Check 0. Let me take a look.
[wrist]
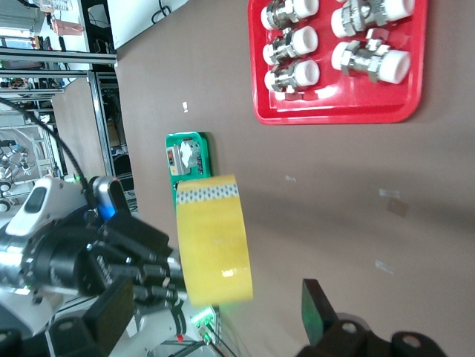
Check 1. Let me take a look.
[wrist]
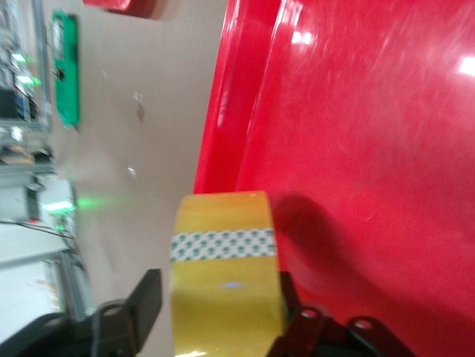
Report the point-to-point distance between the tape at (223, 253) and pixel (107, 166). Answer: 22.9 inches
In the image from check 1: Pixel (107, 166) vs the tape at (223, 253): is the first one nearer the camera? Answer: No
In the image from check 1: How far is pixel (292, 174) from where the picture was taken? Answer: 8.1 inches
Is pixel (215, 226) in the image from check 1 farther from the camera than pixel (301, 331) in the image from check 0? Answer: No
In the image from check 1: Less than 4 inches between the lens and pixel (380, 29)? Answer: No
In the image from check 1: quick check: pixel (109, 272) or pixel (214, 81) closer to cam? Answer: Pixel (214, 81)
